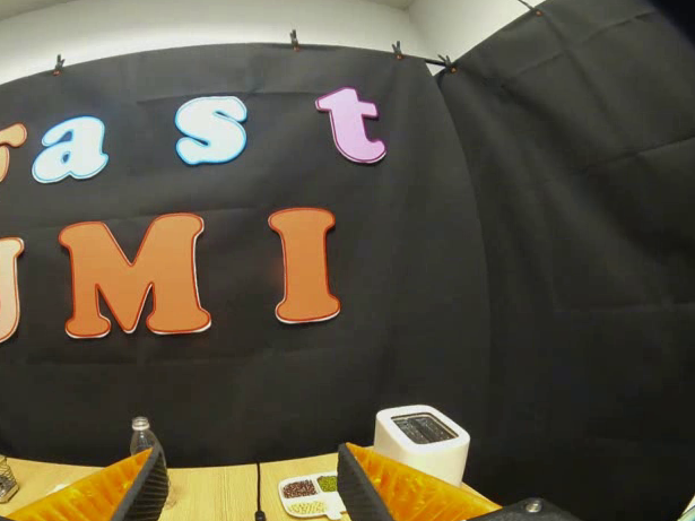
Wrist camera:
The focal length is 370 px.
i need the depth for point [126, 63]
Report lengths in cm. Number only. 77.9
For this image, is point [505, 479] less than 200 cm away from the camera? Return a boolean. True
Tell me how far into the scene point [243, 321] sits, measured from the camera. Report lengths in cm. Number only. 74.7
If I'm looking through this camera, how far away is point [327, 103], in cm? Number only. 93.6
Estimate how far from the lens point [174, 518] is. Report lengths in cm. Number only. 39.6
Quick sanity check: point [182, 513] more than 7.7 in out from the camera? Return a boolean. True
